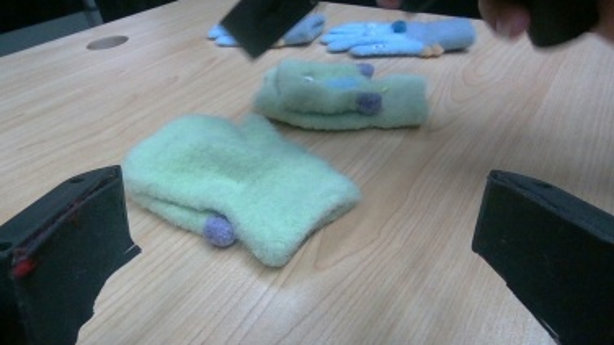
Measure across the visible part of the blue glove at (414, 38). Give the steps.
Physical size: about 13.4 cm
Edge pixels: (324, 43), (474, 36)
Apparent size = sqrt((474 - 324)^2 + (43 - 36)^2) = 150 px
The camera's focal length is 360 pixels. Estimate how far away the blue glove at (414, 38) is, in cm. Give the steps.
Distance = focal length * physical size / apparent size = 360 * 13.4 / 150 = 32.2 cm
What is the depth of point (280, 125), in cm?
24.7
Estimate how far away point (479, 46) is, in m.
0.328
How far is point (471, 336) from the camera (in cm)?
12.6
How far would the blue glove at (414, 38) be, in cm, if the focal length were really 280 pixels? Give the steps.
Distance = focal length * physical size / apparent size = 280 * 13.4 / 150 = 25.0 cm
